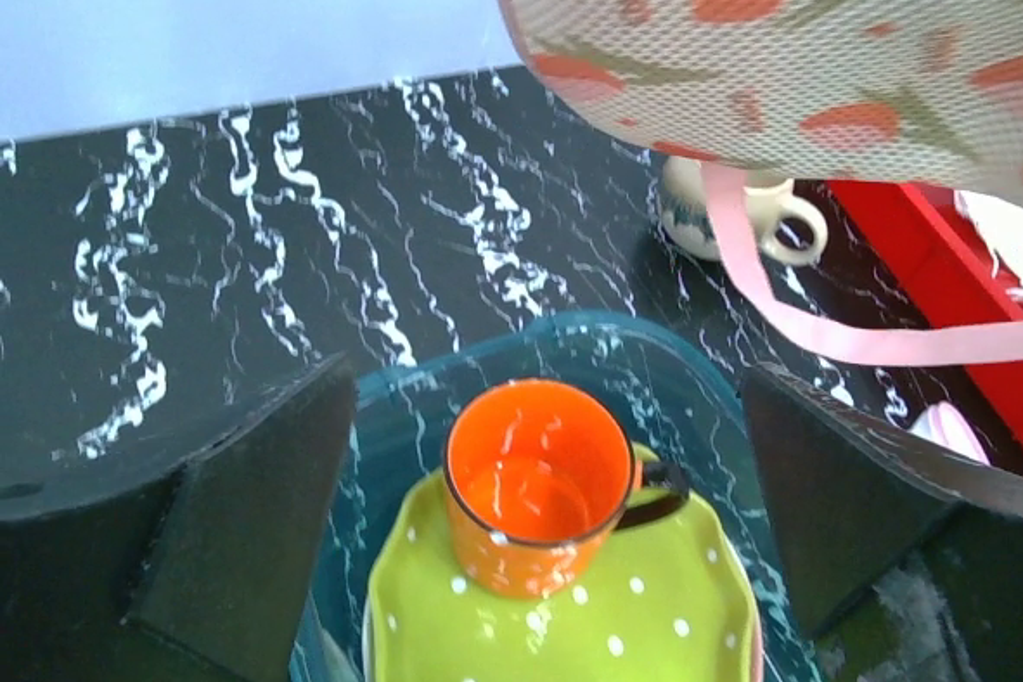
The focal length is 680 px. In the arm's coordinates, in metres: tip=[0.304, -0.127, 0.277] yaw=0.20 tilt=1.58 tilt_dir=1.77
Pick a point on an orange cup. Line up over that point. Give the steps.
Orange cup: pixel (544, 469)
Where the gripper would land: (477, 652)
Offset right in the image ≈ 0.030 m
Offset up in the image ≈ 0.095 m
Image right, in the arm's axes = (cos(yaw), sin(yaw)) = (cos(0.20), sin(0.20)) = (0.980, 0.199)
Image up, in the arm's axes = (-sin(yaw), cos(yaw)) = (-0.199, 0.980)
Move = offset right × image right + offset up × image up = 0.030 × (0.980, 0.199) + 0.095 × (-0.199, 0.980) = (0.010, 0.099) m
Target = tip + move = (0.304, -0.127) + (0.010, 0.099) = (0.314, -0.028) m
Length of the move = √(0.010² + 0.099²) = 0.100 m
Lined up before moving (within 0.02 m)? 0.100 ≥ 0.02, so no
